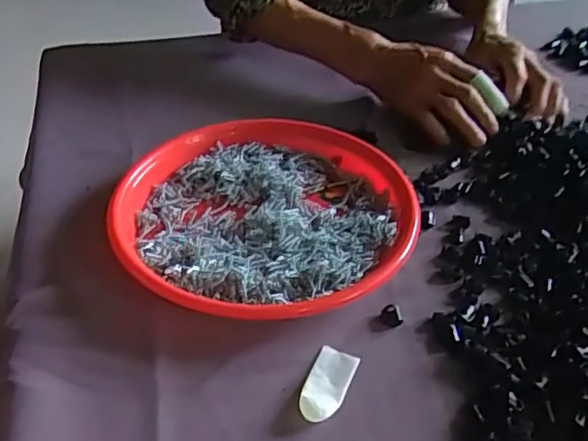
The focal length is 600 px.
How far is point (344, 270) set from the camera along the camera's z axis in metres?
0.430

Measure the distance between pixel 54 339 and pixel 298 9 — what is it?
0.428 metres

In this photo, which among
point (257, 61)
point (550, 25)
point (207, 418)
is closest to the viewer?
point (207, 418)

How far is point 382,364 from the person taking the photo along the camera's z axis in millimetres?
396

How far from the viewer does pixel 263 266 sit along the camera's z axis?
0.439 m

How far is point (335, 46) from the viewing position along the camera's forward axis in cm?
65.5

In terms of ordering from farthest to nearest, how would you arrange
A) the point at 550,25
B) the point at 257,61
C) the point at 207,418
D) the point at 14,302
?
the point at 550,25 > the point at 257,61 > the point at 14,302 > the point at 207,418

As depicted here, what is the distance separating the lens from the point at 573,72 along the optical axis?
0.683 m

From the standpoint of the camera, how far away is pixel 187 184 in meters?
0.525

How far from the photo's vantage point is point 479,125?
0.570 meters

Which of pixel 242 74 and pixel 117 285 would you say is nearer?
pixel 117 285

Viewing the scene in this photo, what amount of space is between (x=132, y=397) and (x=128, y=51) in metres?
0.515

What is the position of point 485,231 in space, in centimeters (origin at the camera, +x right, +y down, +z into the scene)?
(15.3, 0.9, 48.7)

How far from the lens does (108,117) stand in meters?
0.625

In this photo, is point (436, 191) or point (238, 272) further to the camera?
point (436, 191)

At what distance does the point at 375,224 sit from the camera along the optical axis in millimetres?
465

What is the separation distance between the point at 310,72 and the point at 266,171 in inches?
7.39

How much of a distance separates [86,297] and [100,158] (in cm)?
18.8

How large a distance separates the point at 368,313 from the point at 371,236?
6.5 cm

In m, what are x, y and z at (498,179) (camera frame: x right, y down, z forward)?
(0.176, -0.035, 0.526)

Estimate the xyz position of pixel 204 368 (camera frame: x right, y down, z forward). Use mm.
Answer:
(-58, 97, 389)

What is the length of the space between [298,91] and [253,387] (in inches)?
15.42

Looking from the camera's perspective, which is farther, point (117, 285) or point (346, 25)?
point (346, 25)
